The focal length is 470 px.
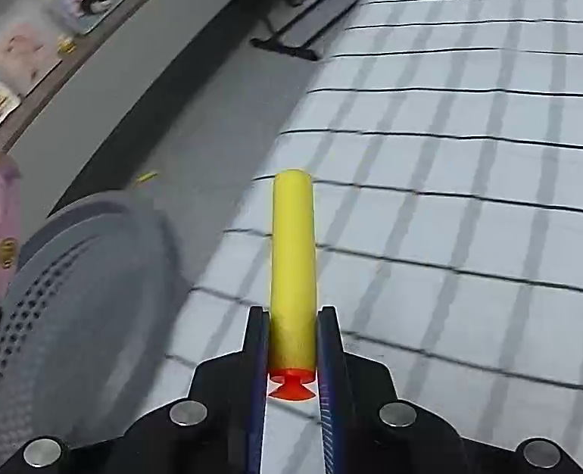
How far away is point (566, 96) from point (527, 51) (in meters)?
0.06

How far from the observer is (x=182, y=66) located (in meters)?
1.62

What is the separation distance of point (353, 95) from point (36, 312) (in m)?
0.38

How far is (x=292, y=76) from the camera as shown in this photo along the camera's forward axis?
1255 millimetres

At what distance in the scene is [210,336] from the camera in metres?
0.27

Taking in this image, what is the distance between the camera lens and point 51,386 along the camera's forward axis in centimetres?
43.5

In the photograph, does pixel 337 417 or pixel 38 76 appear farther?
pixel 38 76

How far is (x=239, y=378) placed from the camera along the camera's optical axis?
0.292 ft

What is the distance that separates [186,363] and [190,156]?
41.04 inches

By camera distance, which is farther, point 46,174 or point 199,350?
point 46,174

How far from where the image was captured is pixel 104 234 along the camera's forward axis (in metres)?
0.42

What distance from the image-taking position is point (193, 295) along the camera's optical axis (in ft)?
0.96

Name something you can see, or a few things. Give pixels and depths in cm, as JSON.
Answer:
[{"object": "yellow foam dart", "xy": [293, 254], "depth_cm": 13.3}]

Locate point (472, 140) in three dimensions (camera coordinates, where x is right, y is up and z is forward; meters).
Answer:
(0.113, 0.059, 0.270)

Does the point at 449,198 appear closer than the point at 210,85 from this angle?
Yes

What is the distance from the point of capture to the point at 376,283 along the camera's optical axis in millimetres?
244

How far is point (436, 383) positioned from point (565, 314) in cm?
6.9

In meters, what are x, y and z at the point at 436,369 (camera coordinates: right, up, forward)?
(0.067, -0.062, 0.203)
